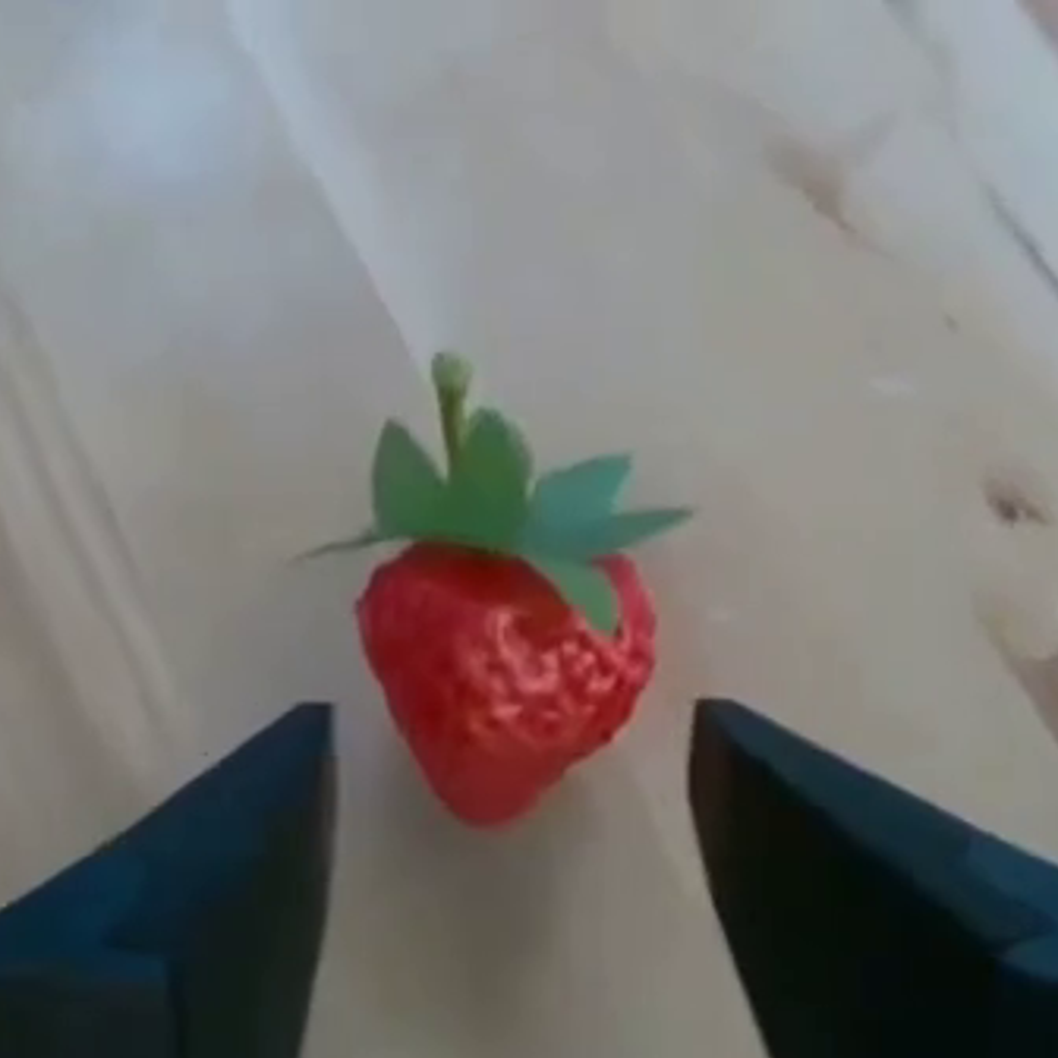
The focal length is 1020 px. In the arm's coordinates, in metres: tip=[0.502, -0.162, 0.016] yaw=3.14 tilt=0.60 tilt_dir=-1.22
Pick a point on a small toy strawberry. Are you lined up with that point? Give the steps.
Small toy strawberry: at (505, 609)
Going straight down, the gripper lands at: (521, 740)
Error right in the picture ≈ 0.000 m
Error up in the picture ≈ 0.012 m
Picture right, in the arm's axes = (cos(yaw), sin(yaw)) = (cos(3.14), sin(3.14)) = (-1.000, 0.002)
Picture up, in the arm's axes = (-sin(yaw), cos(yaw)) = (-0.002, -1.000)
Move = error right × picture right + error up × picture up = 0.000 × (-1.000, 0.002) + 0.012 × (-0.002, -1.000) = (0.000, -0.012) m
New position = tip + move = (0.502, -0.162) + (0.000, -0.012) = (0.502, -0.174) m
Distance to move = √(0.000² + (-0.012)²) = 0.012 m
Lined up (within 0.02 m)? 0.012 < 0.02, so yes
